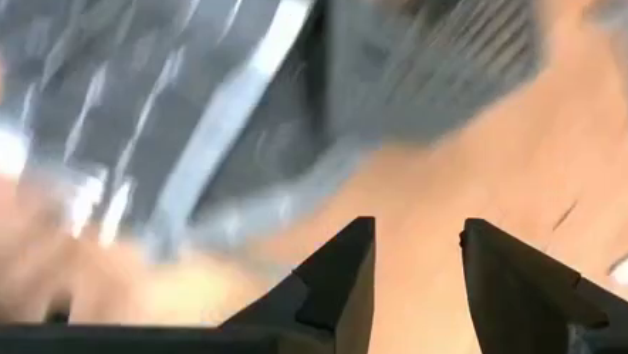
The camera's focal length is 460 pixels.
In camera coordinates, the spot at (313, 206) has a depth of 30.5 cm.
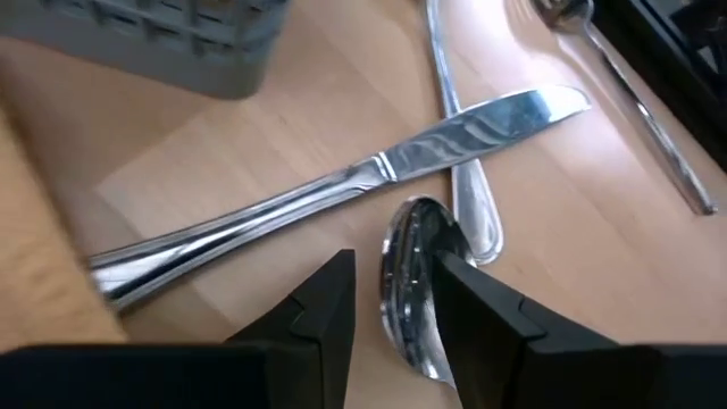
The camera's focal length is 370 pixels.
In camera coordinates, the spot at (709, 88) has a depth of 20.0 cm.
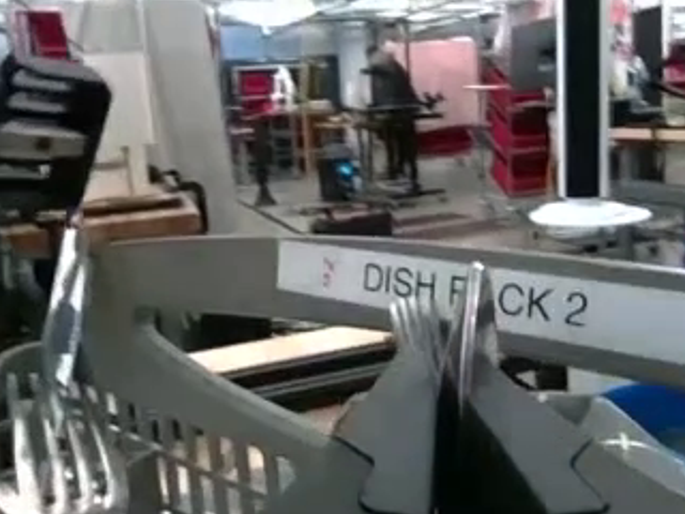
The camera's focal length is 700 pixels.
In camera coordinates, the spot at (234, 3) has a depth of 518.8 cm.
